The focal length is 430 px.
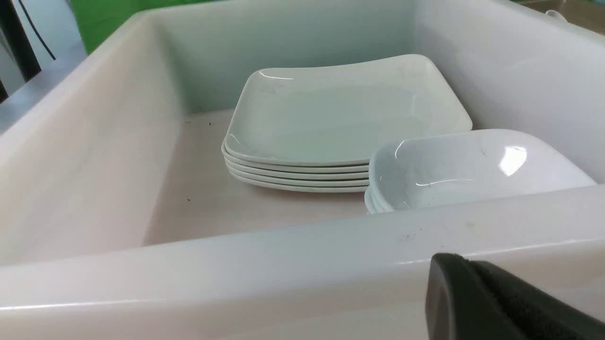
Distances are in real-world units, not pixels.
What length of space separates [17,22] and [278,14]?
0.84 meters

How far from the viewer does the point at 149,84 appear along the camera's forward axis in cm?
49.1

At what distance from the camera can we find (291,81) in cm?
54.9

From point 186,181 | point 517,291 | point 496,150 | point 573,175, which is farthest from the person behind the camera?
point 186,181

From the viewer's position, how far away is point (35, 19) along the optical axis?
3.651ft

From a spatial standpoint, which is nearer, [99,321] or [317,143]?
[99,321]

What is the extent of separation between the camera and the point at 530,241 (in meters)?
0.15

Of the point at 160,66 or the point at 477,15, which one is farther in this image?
the point at 160,66

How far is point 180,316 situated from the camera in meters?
0.15

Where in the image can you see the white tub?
[283, 264]

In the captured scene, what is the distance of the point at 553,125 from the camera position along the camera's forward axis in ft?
1.08

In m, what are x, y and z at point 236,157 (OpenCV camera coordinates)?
(-0.065, -0.017, 0.407)

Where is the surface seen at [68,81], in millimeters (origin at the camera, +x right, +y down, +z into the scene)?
(-190, -76, 347)

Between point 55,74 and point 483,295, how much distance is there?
961 mm

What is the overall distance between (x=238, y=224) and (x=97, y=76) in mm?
178

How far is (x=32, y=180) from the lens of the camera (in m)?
0.26

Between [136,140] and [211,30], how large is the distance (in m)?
0.21

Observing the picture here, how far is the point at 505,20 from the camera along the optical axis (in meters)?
0.38
